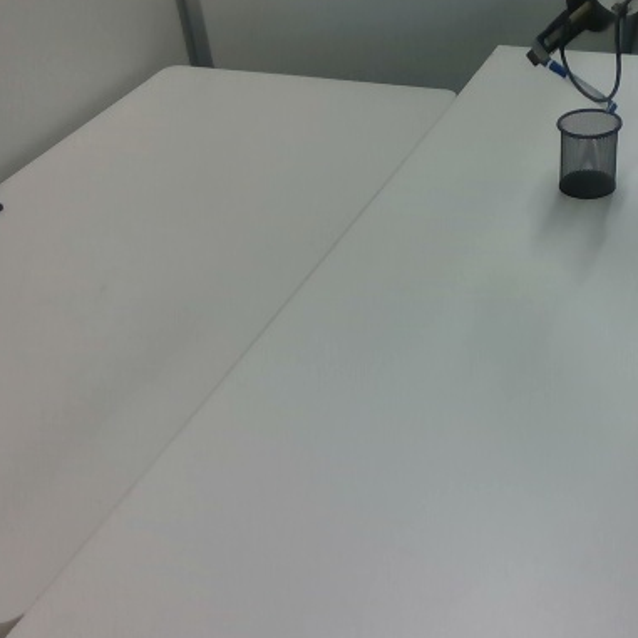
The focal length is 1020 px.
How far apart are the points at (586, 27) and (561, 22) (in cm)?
3.4
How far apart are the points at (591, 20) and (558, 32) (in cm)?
4.9
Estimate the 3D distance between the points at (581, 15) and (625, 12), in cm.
6.5
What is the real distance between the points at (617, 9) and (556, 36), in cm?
9.6
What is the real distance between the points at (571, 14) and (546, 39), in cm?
4.4
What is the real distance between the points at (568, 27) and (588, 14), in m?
0.041
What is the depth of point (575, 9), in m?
1.270
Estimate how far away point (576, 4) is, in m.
1.264
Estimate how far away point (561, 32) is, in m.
1.299
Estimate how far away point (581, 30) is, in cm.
131.3
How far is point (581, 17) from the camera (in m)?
1.271
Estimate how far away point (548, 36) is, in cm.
130.0
